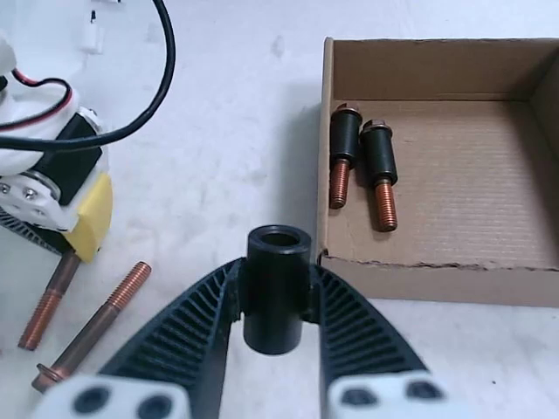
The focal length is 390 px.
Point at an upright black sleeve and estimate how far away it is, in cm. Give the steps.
Pixel: (278, 297)
Edge pixels: (275, 225), (275, 354)
Apparent span = 354 − 225 = 129 px
True span ≈ 4.2 cm
Depth = focal length × true span / apparent span = 390 × 4.2 / 129 = 12.7 cm
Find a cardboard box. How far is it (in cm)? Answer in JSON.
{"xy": [437, 271], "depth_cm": 17.3}
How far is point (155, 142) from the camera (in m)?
0.28
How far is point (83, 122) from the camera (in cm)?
17.5
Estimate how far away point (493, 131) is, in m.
0.27
